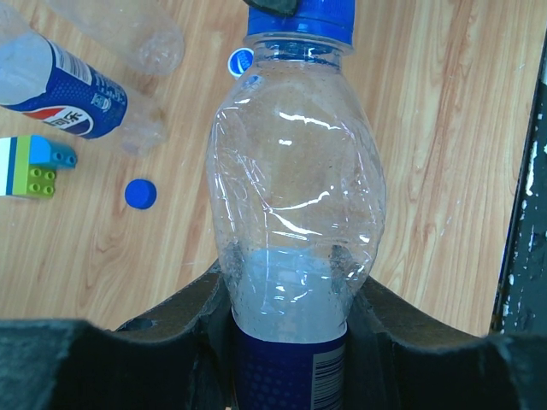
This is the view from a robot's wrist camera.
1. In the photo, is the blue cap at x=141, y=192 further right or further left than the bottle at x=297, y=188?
left
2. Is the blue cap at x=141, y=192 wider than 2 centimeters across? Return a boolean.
True
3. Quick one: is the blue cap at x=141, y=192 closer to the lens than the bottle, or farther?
farther
